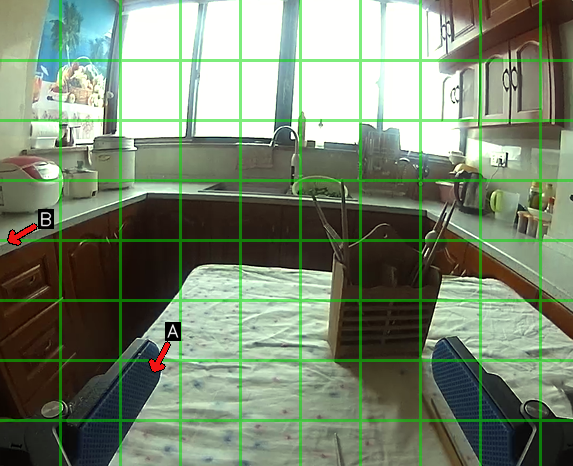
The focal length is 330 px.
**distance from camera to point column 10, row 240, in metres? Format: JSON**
{"estimate_m": 0.71}

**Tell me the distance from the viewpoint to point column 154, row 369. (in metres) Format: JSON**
{"estimate_m": 0.10}

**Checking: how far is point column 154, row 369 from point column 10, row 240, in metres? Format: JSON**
{"estimate_m": 0.96}

